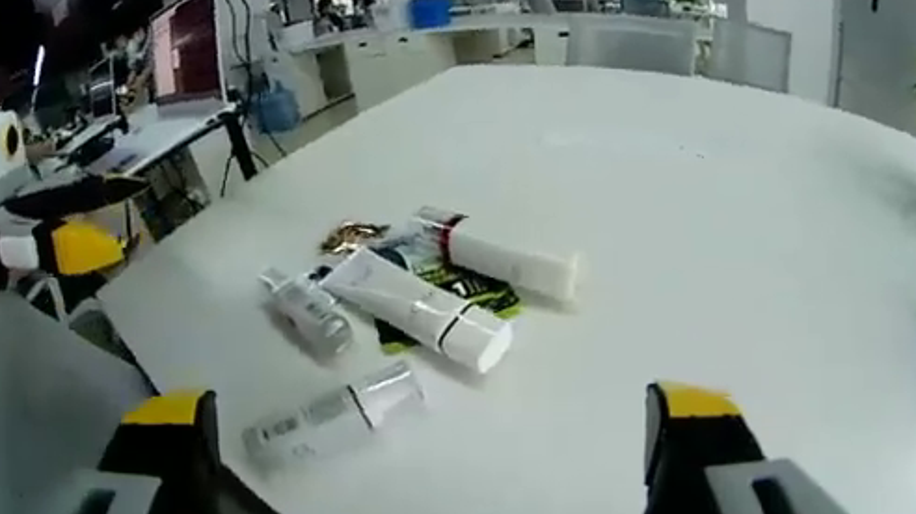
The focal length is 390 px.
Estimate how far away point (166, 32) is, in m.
0.625
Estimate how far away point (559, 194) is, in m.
0.448
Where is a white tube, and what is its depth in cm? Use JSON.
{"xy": [444, 321], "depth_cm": 27.2}
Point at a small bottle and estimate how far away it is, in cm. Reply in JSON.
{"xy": [298, 300], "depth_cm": 31.5}
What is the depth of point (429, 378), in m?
0.265
